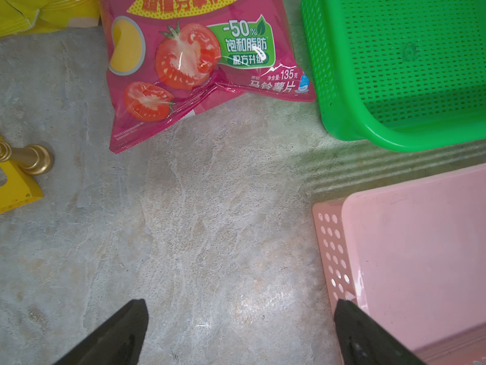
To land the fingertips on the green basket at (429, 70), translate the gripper 10.9 inches right, 3.9 inches up and 11.0 inches forward.
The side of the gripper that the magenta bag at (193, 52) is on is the left.
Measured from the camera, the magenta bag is 6.3 inches away.
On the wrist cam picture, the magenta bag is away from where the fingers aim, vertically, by 4.2 inches up.
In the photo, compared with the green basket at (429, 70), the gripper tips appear lower.
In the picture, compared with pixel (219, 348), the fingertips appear higher.
